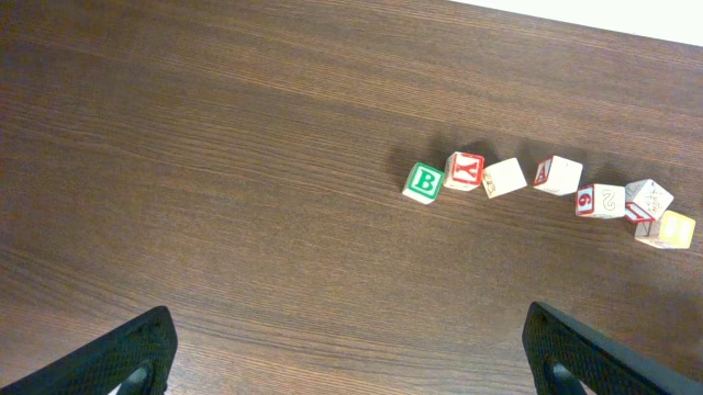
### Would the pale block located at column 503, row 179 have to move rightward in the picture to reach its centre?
no

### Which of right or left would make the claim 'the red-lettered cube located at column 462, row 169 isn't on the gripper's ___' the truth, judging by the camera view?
left

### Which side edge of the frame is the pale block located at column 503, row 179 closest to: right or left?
right

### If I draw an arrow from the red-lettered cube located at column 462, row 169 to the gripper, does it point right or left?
left

